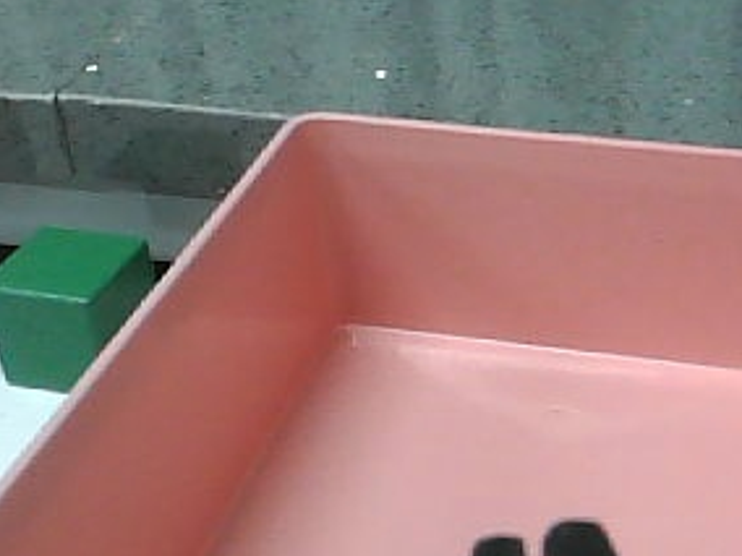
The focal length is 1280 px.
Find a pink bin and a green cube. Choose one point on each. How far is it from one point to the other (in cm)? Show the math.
Pink bin: pixel (437, 335), depth ~ 55.8 cm
Green cube: pixel (71, 283), depth ~ 51.0 cm
Difference across the image ~ 14.3 cm
Depth difference = 55.8 - 51.0 = 4.8 cm
Straight-line distance = sqrt(difference across the image**2 + depth difference**2) = sqrt(14.3**2 + 4.8**2) = 15.1 cm
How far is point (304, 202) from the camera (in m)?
0.518
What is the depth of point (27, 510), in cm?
34.6
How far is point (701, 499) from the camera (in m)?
0.478
